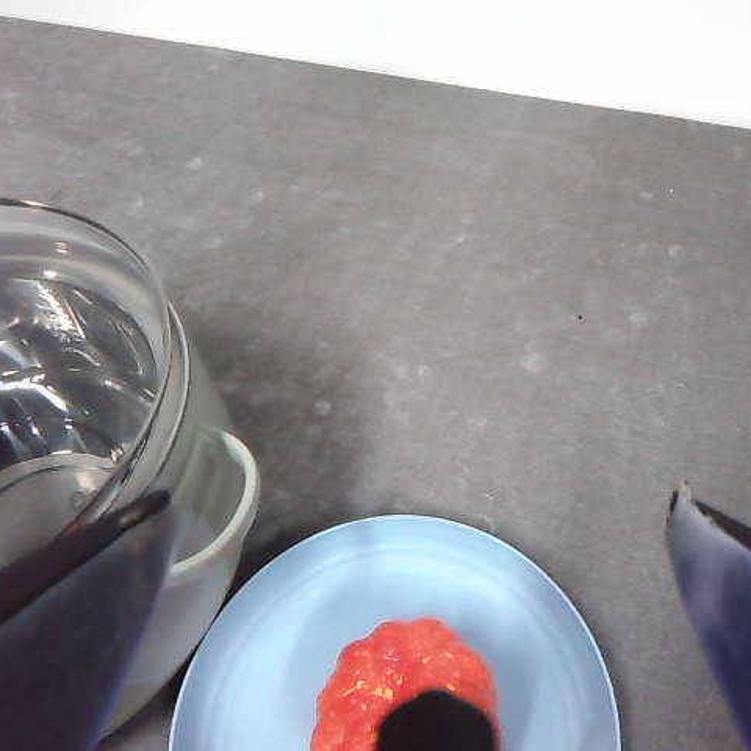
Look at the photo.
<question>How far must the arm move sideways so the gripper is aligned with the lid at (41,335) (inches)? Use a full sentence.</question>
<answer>To line the gripper up with the lid at (41,335), it needs to move 8.1 in to the left.</answer>
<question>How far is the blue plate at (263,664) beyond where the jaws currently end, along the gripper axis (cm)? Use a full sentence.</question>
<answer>In the pointing direction, the distance still to close between the jaws and the blue plate at (263,664) is 16.1 cm.</answer>
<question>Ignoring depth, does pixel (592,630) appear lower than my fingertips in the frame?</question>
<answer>Yes.</answer>
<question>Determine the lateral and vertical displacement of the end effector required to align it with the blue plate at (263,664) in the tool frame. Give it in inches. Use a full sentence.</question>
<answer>The sideways and vertical offset from the gripper's axis to the blue plate at (263,664) is 3.1 in to the left and 7.5 in down.</answer>
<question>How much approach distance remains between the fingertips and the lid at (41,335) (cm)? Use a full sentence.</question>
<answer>The along-axis distance from the fingertips to the lid at (41,335) works out to 25.1 cm.</answer>
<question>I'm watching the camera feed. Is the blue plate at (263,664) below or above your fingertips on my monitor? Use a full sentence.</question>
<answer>In the image, the blue plate at (263,664) is below the fingertips.</answer>
